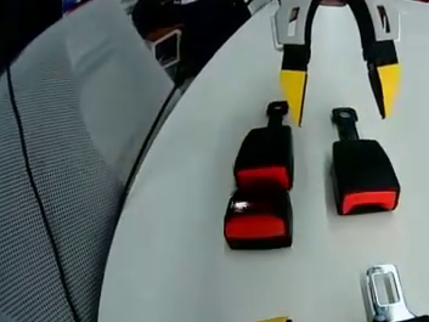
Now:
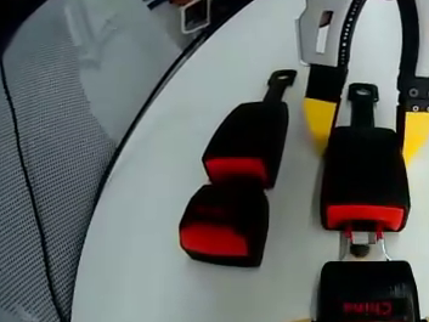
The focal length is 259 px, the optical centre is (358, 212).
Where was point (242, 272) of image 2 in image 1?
[277, 254]
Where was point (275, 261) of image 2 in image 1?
[302, 245]
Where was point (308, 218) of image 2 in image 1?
[324, 210]
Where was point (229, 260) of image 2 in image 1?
[268, 243]
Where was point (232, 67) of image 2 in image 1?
[228, 100]
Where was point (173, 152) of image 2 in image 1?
[191, 172]
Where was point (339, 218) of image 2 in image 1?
[350, 204]
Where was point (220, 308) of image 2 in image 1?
[261, 286]
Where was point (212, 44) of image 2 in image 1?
[201, 79]
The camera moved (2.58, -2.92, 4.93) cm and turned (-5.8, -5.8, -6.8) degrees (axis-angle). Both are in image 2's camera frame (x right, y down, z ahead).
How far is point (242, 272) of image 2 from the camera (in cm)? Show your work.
Match in image 1: (277, 254)
Lens distortion: too large to triangulate
Estimated depth ≈ 14.2 cm
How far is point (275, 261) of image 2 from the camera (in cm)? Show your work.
Match in image 1: (302, 245)
Lens distortion: too large to triangulate
Estimated depth ≈ 14.8 cm
